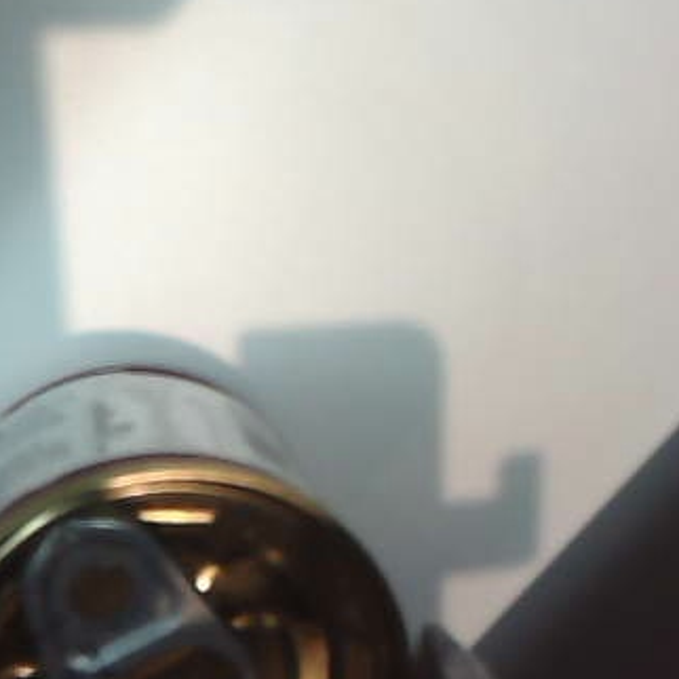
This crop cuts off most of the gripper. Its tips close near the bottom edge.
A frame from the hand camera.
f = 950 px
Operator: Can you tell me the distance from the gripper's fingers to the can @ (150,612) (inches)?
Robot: 0.3
